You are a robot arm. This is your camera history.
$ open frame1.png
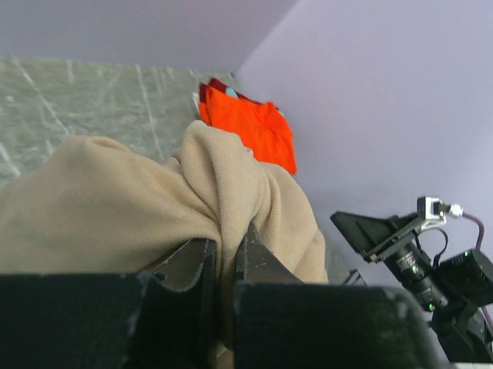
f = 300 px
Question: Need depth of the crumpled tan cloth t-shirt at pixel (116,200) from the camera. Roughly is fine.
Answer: 12cm

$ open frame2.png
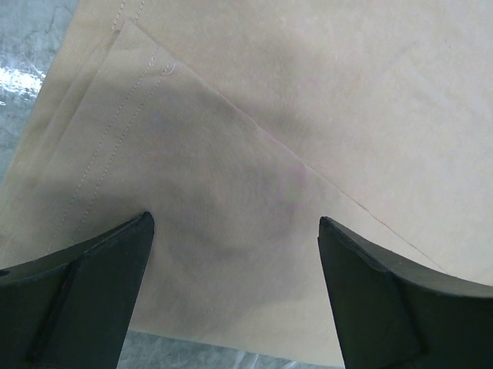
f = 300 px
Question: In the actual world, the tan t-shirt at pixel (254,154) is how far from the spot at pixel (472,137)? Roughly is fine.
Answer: 21cm

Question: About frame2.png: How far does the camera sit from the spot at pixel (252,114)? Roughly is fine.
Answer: 16cm

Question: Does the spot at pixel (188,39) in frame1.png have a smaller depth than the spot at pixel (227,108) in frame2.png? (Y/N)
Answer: N

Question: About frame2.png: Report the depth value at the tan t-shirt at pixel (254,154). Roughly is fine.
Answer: 17cm

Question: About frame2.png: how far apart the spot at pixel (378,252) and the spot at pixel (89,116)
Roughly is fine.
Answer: 13cm

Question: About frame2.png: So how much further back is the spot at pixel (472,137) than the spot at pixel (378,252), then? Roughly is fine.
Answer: 15cm

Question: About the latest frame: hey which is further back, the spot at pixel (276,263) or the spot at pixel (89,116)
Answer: The spot at pixel (276,263)

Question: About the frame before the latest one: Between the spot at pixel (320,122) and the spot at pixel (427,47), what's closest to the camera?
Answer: The spot at pixel (427,47)

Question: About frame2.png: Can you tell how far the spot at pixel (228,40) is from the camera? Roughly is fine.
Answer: 15cm

